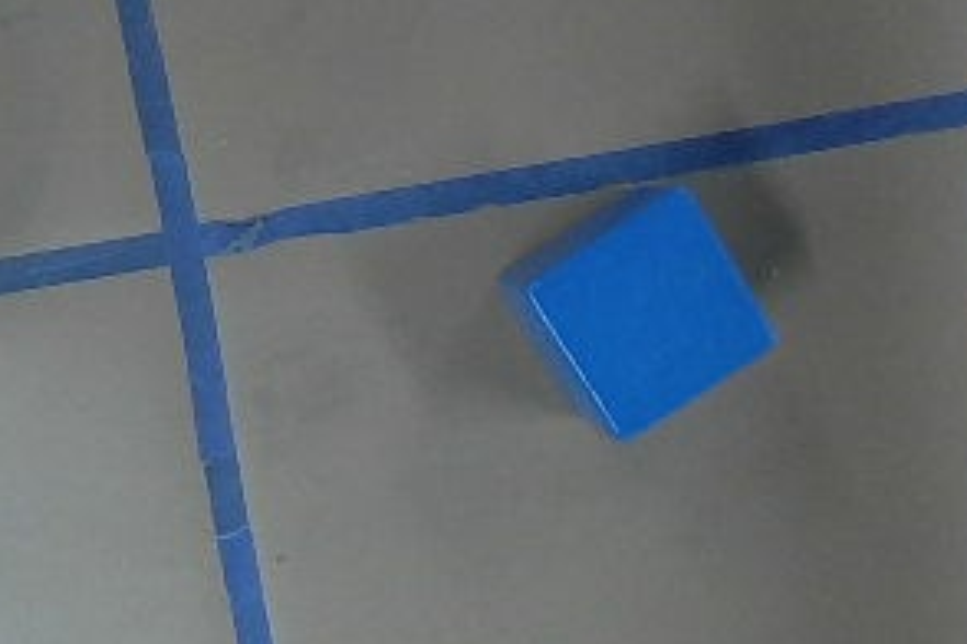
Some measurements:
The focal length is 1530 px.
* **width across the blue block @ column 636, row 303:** 5 centimeters
